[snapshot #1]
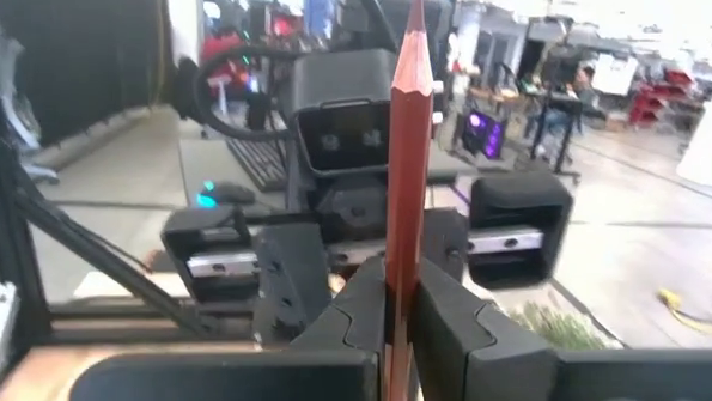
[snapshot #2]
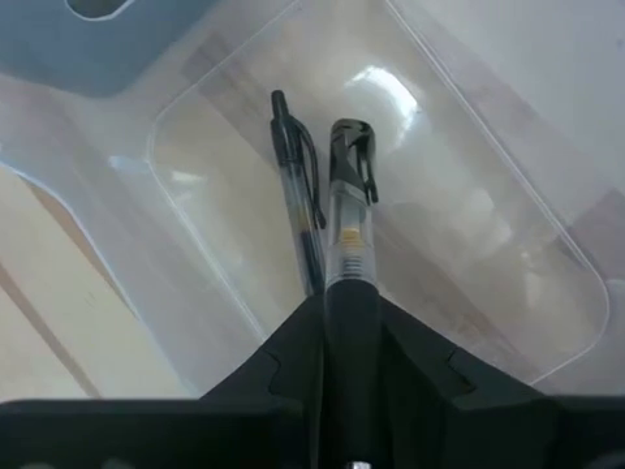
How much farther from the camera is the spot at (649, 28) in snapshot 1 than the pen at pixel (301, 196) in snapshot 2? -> 4.48 m
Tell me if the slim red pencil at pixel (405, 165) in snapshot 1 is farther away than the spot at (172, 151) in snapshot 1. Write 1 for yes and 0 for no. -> 0
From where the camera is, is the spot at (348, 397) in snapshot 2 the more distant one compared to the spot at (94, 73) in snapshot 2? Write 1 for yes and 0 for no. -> 0
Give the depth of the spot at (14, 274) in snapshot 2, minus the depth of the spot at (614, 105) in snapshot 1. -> -4.96 m
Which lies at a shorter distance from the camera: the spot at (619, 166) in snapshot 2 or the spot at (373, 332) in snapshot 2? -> the spot at (373, 332) in snapshot 2
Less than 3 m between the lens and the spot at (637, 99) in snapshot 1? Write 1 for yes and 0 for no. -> 0
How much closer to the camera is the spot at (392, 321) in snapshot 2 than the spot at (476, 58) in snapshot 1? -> 4.76 m
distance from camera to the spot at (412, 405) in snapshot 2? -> approximately 0.07 m
